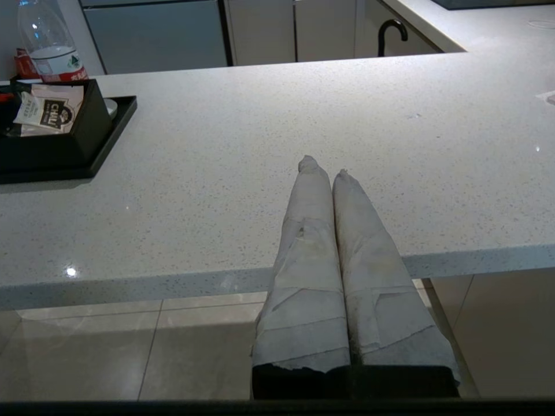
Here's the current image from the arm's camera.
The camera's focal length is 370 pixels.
Question: Point to any tray, then give the depth in inches. Don't guess: give NOT_FOUND if it isn't shown.
Answer: (104, 149), 21 inches

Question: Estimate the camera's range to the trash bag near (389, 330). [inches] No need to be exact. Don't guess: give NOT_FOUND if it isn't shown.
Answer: NOT_FOUND

Question: Is the spot at pixel (185, 361) farther from the camera than the spot at pixel (51, 175), or is it the other way around?
Answer: The spot at pixel (185, 361).

